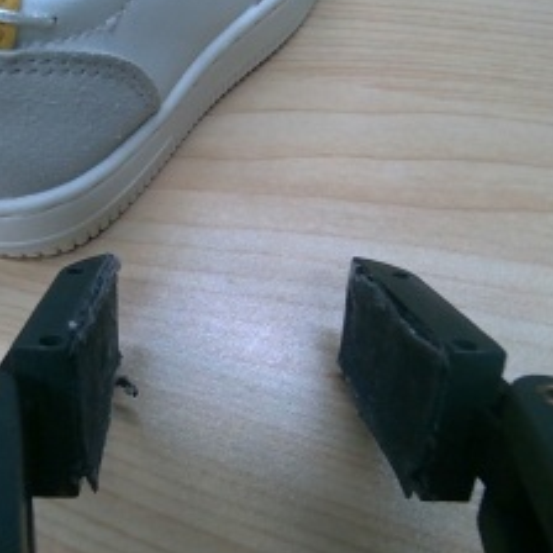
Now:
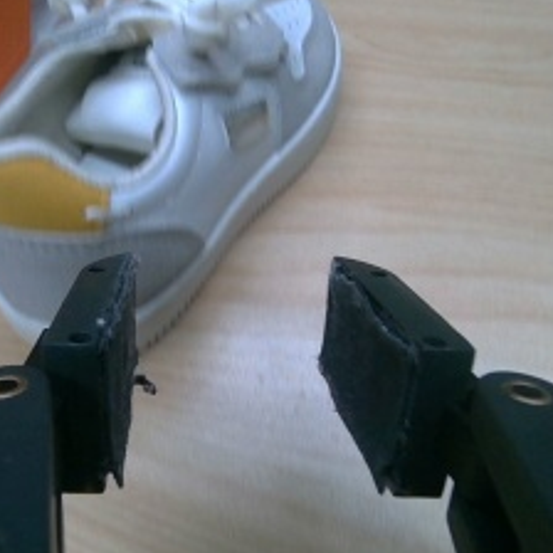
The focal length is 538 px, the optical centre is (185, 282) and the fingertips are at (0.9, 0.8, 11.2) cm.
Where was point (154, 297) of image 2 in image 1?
[96, 165]
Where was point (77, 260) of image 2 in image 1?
out of view
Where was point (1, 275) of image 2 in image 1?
out of view
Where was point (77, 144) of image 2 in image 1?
out of view
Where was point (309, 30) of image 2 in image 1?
out of view
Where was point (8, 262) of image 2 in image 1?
out of view
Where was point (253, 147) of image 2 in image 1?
out of view
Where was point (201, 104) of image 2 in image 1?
out of view
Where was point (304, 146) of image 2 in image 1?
[287, 9]
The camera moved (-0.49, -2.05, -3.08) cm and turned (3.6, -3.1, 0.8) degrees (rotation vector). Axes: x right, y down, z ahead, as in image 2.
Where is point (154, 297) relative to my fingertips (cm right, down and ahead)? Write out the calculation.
In image 1: (96, 165)
Lens distortion: small
Corrected for the turn = (96, 165) rotated by (-3.6, 3.1, -0.8) degrees = (125, 202)
Disparity in y = 202 - 297 = -95 px
Pixels from centre = 202 - 282 = -80 px
Depth = (focal length * move down - pixels from centre * move ahead) / disparity = (538 * (-2.05) - (-80) * (-3.08)) / (-95) = (-1102.9 - 246.4) / (-95) = -1349.3 / (-95) = 14.2 cm
Right of the camera = (x - centre x) * depth / focal length = (154 - 185) * 14.2 / 538 = -0.8 cm
Down from the camera = (y - centre y) * depth / focal length = (297 - 282) * 14.2 / 538 = 0.4 cm
Offset = (right, down, depth) - fingertips = (-0.8, 0.4, 14.2) - (0.9, 0.8, 11.2) = (-1.7, -0.4, 3.0) cm
Between the fingers? no
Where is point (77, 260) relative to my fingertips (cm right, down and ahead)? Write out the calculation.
In image 1: out of view, so can't triangulate
Estimated depth ≈ 12.0 cm
Right of the camera = (x - centre x) * depth / focal length = (77 - 185) * 12.0 / 538 = -2.4 cm
Down from the camera = (y - centre y) * depth / focal length = (260 - 282) * 12.0 / 538 = -0.5 cm
Offset = (right, down, depth) - fingertips = (-2.4, -0.5, 12.0) - (0.9, 0.8, 11.2) = (-3.3, -1.3, 0.8) cm
Between the fingers? maybe
